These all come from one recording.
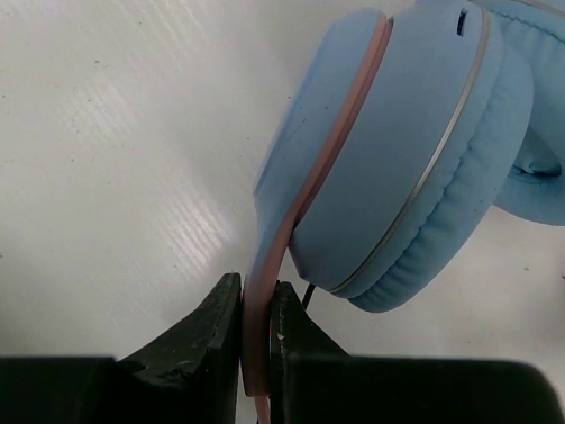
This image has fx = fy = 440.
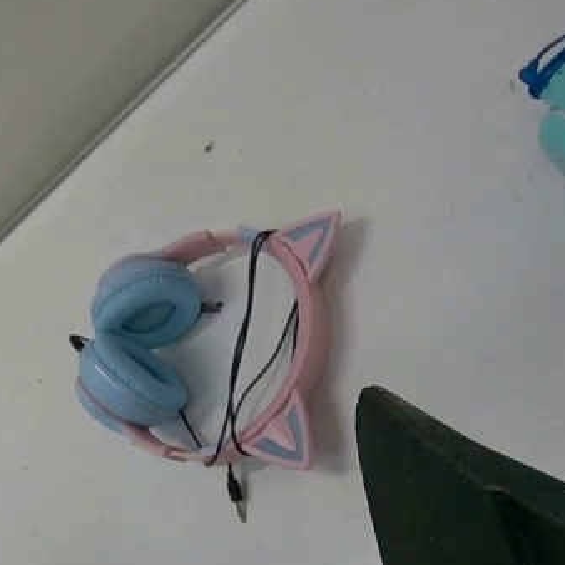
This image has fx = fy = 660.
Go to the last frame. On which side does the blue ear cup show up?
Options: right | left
left
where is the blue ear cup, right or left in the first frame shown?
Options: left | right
right
